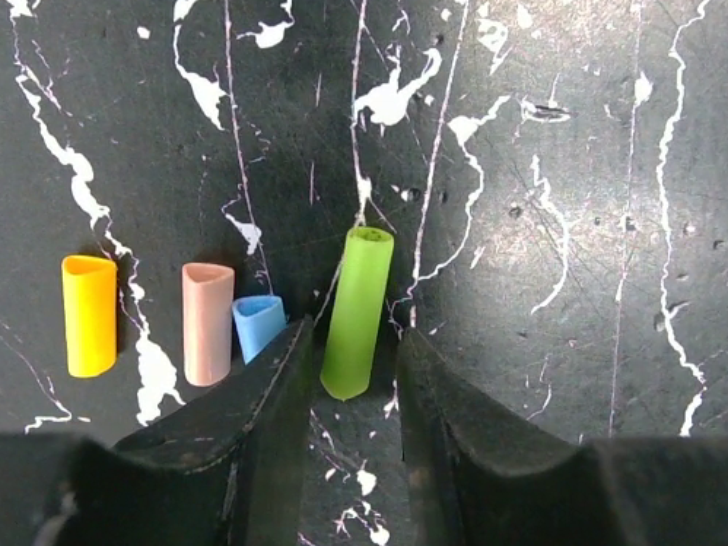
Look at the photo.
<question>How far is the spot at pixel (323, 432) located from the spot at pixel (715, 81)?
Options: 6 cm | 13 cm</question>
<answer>13 cm</answer>
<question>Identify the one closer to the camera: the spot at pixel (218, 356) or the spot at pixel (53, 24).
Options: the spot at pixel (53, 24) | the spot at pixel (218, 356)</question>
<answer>the spot at pixel (53, 24)</answer>
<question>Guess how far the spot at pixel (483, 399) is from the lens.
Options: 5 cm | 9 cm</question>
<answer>9 cm</answer>
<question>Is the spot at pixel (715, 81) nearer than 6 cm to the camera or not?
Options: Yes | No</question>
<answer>No</answer>
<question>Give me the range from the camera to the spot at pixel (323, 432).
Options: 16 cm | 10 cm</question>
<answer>16 cm</answer>
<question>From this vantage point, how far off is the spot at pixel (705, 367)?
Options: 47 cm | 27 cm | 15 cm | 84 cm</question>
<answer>15 cm</answer>
